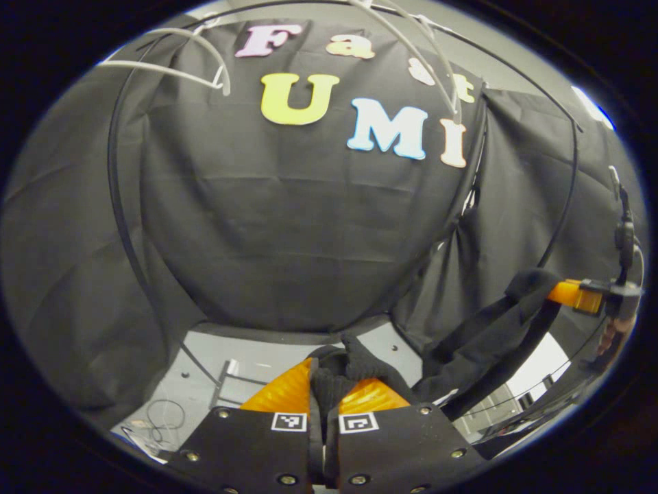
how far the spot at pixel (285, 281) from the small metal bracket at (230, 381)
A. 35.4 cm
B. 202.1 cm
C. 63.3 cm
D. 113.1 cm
C. 63.3 cm
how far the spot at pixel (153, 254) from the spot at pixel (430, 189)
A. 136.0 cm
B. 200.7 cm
A. 136.0 cm
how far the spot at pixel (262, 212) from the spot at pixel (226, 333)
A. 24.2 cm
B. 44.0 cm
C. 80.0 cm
C. 80.0 cm
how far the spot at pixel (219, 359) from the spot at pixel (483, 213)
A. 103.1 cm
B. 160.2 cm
B. 160.2 cm
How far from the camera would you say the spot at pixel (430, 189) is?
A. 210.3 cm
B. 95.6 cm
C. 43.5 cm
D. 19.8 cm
B. 95.6 cm
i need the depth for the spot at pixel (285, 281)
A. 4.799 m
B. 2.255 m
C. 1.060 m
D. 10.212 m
C. 1.060 m
